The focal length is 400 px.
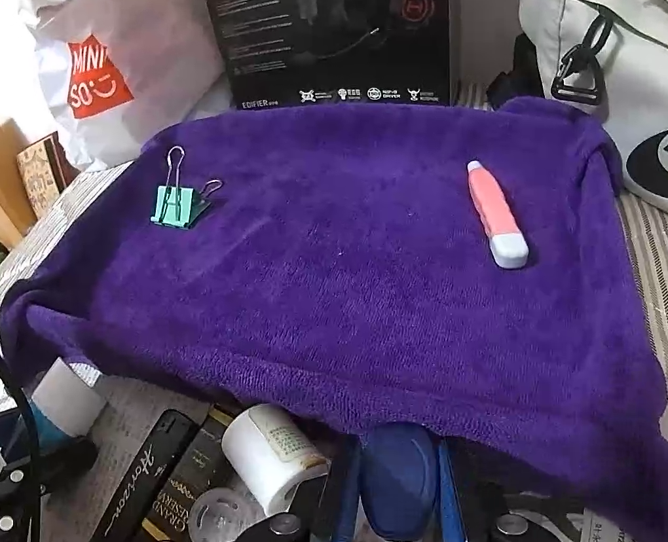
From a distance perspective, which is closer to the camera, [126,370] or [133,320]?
[126,370]

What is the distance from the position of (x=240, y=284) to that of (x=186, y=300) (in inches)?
1.29

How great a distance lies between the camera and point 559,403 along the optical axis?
129mm

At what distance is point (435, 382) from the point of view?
0.149 meters

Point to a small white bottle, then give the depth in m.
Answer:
(270, 455), 0.118 m

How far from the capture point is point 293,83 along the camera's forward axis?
34.8cm

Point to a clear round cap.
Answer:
(216, 518)

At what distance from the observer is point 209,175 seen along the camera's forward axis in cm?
30.4

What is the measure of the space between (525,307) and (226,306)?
14.5 cm

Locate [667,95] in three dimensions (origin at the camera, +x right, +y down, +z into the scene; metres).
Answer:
(0.171, -0.109, 0.149)

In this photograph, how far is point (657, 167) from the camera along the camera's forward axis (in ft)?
0.581

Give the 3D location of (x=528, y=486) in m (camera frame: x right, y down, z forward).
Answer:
(0.064, 0.071, 0.108)

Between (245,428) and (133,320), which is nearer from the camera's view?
(245,428)

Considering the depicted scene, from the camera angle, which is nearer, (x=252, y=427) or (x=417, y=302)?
(x=252, y=427)

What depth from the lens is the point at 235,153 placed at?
0.305 m

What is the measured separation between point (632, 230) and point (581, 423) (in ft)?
0.536

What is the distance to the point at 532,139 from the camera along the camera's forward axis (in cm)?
22.2

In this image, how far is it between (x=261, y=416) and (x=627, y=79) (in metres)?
0.250

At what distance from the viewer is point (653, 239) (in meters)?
0.185
